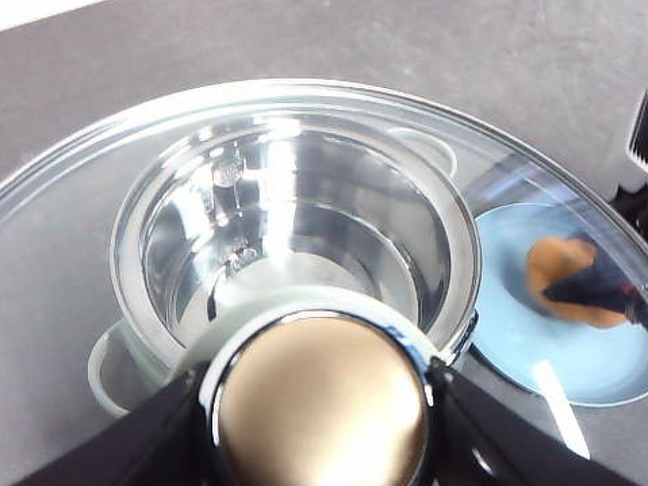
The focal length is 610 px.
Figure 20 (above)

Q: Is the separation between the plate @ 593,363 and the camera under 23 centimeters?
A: No.
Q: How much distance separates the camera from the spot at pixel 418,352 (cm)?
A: 11.4 centimeters.
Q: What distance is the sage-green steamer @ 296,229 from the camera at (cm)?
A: 47.5 centimeters.
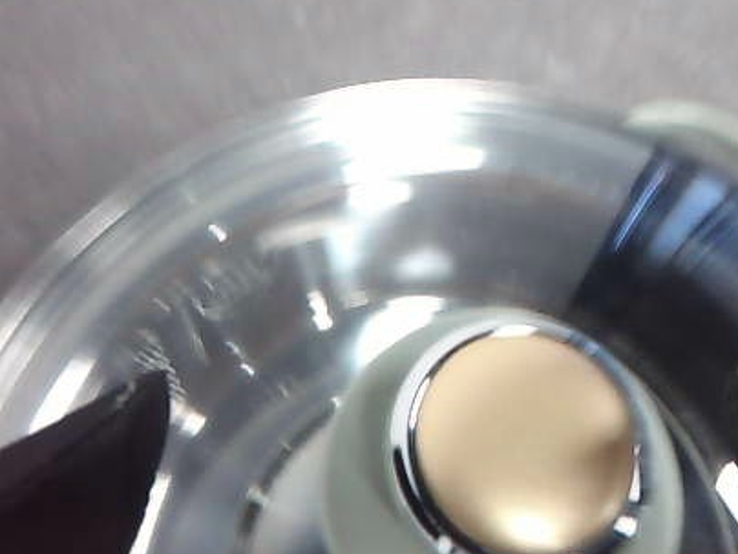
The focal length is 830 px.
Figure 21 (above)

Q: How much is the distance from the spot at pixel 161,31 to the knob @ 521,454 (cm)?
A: 35.6 centimeters.
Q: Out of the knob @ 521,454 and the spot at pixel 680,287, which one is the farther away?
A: The spot at pixel 680,287.
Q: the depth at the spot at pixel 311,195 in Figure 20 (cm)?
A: 45.0 centimeters.
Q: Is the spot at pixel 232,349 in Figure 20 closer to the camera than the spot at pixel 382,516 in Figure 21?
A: Yes.
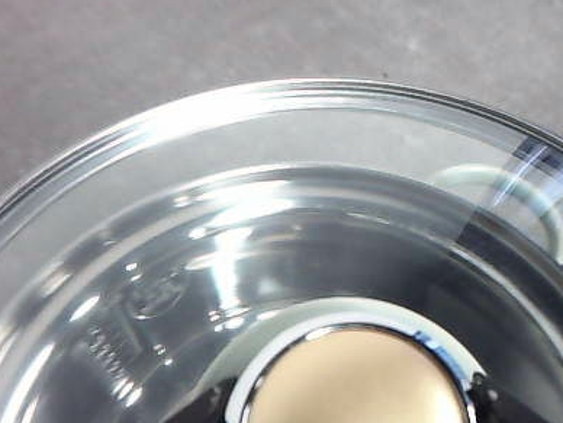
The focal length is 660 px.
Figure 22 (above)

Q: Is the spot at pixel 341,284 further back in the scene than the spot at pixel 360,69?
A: No.
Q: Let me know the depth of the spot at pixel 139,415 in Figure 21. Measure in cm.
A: 12.2 centimeters.
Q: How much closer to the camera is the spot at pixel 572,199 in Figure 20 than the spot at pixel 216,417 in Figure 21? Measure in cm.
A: 5.4 centimeters.
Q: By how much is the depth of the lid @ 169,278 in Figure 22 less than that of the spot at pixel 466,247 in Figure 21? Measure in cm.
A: 7.1 centimeters.
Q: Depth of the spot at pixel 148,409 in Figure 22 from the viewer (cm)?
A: 18.6 centimeters.
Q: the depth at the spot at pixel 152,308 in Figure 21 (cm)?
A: 22.6 centimeters.
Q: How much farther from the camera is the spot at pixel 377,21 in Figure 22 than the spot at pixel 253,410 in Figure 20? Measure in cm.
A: 42.9 centimeters.
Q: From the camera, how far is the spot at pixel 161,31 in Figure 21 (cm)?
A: 43.5 centimeters.
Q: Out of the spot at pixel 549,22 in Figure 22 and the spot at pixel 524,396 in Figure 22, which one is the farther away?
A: The spot at pixel 549,22 in Figure 22.
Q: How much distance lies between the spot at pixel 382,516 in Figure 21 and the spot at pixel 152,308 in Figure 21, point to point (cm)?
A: 9.6 centimeters.
